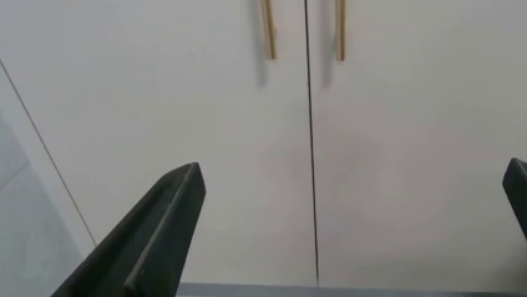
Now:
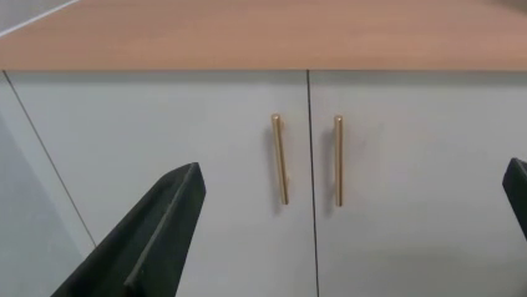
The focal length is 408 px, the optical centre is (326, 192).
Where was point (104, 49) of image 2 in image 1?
out of view
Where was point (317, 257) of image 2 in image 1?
[312, 152]
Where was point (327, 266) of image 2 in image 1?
[325, 165]
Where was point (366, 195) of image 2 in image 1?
[374, 53]
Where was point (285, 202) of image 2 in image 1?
[272, 59]
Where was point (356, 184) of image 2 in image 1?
[362, 35]
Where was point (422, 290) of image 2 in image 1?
[440, 199]
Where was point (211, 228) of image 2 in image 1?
[182, 110]
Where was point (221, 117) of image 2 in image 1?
out of view
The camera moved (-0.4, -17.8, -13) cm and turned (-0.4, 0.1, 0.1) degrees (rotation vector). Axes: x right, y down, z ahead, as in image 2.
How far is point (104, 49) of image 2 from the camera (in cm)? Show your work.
Match in image 1: out of view, so can't triangulate
Depth ~ 51.8 cm
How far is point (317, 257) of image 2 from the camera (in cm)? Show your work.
Match in image 1: (312, 152)
Lens distortion: small
Without the rotation = (312, 152) rotated by (0.4, -0.1, -0.1) degrees = (311, 149)
Parallax in y = 149 - 257 = -108 px
Pixels from centre = 149 - 192 = -43 px
Depth = (focal length * move down - pixels from centre * move ahead) / parallax = (408 * (-17.8) - (-43) * (-13)) / (-108) = (-7262.4 - 559) / (-108) = -7821.4 / (-108) = 72.4 cm
